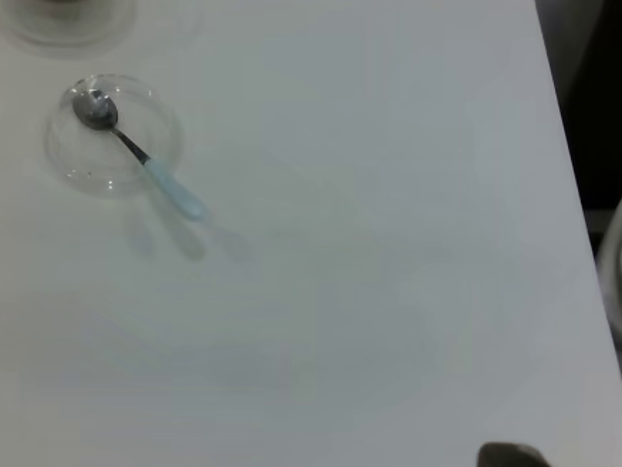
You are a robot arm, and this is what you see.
lens-to-pixel (x=423, y=97) distance - 0.630 m
pixel (x=6, y=440) depth (from camera) - 0.449 m
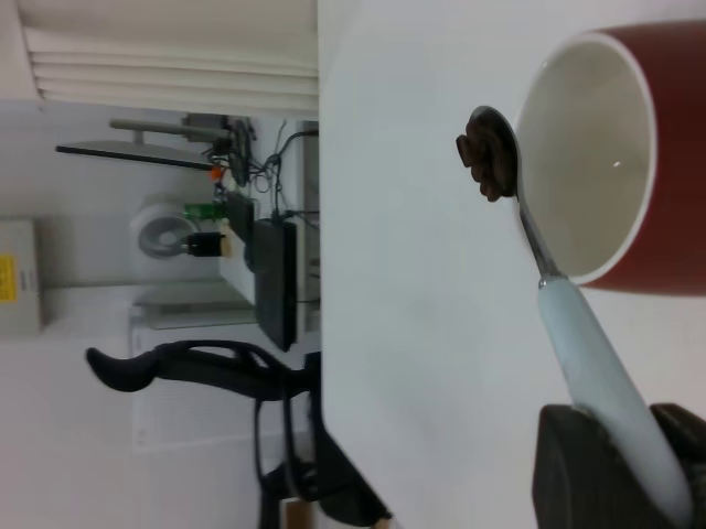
lens-to-pixel (x=225, y=234) distance - 2.231 m
pixel (x=558, y=24) depth (from camera) - 0.358 m
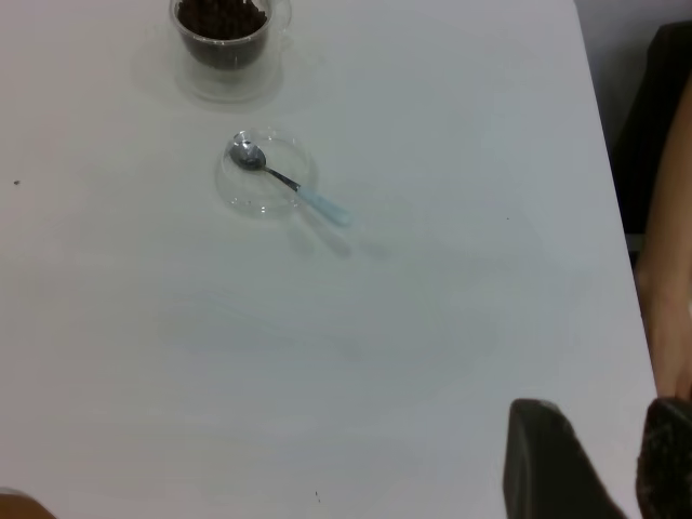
lens-to-pixel (x=398, y=303) distance - 0.519 m
pixel (x=404, y=60) depth (from camera) - 0.660 m
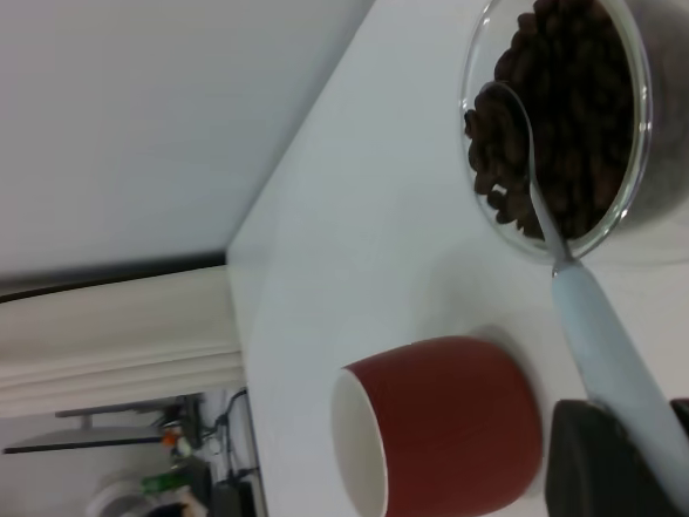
lens-to-pixel (x=62, y=83) distance - 0.517 m
pixel (x=130, y=448) depth (from camera) - 2.715 m
